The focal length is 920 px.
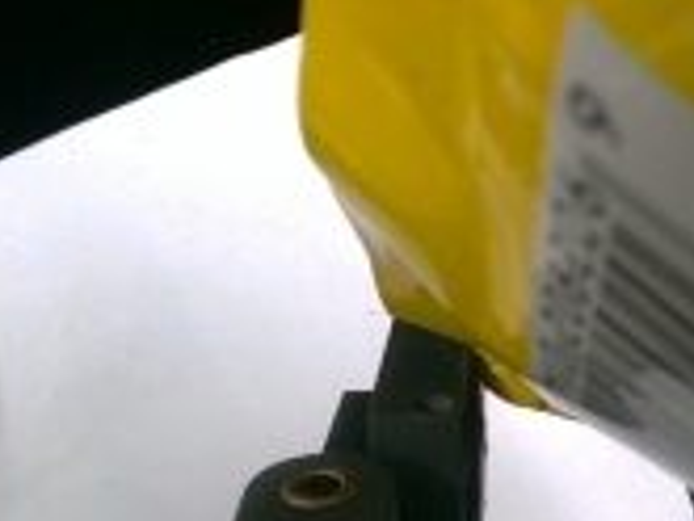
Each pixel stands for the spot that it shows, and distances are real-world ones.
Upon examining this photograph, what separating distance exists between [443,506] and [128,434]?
0.219 meters

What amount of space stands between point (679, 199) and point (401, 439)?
4.0 cm

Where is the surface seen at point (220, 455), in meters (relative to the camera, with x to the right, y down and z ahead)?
(-0.035, 0.056, 0.270)

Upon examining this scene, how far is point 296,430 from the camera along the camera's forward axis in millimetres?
268

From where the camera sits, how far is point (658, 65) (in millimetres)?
47

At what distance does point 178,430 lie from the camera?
11.08 inches

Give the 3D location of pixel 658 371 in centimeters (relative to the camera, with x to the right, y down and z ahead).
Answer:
(2.1, 0.7, 5.9)

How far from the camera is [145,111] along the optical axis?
41.3cm

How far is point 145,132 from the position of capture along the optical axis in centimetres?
40.0

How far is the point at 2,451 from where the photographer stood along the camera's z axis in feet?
0.970

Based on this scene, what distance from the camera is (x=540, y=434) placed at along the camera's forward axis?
0.242 m

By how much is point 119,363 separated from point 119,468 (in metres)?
0.042

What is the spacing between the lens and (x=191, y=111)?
0.404 m

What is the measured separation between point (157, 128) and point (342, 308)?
0.481ft

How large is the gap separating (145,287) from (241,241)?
1.42 inches

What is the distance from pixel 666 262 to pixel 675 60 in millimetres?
13

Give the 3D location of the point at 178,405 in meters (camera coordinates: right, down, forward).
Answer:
(-0.049, 0.044, 0.289)

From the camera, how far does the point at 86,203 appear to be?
37.6cm
